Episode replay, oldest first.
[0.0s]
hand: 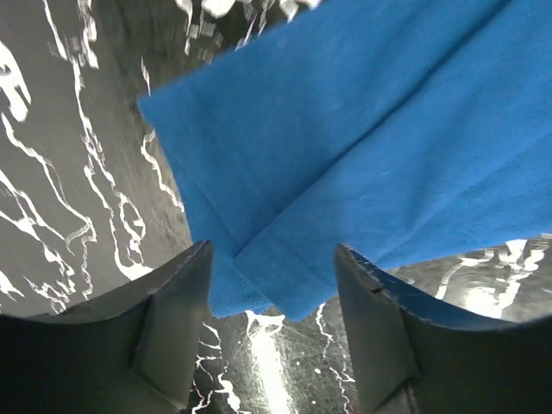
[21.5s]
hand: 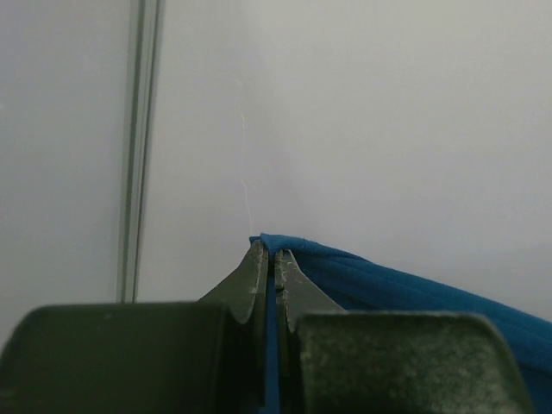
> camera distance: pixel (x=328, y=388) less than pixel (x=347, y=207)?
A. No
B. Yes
B.
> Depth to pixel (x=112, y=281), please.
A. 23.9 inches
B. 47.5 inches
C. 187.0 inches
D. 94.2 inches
A.
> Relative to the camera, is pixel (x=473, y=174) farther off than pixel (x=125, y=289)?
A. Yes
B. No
B.
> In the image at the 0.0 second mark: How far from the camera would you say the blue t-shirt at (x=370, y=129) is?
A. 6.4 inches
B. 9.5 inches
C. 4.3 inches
A.
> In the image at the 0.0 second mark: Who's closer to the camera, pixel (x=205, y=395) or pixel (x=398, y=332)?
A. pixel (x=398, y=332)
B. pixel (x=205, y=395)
A.
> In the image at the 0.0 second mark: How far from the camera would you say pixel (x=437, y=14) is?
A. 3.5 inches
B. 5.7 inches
B.
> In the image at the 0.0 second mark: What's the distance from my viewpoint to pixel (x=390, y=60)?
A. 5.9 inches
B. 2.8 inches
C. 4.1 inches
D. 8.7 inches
A.
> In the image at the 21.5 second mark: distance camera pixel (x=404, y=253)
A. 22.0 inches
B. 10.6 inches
A.
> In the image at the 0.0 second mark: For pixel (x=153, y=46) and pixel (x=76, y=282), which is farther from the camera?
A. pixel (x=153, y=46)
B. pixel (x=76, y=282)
B.
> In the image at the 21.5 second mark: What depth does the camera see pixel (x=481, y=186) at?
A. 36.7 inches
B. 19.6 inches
B.
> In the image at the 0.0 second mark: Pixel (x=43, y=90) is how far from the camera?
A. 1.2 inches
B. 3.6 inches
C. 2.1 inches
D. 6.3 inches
D.
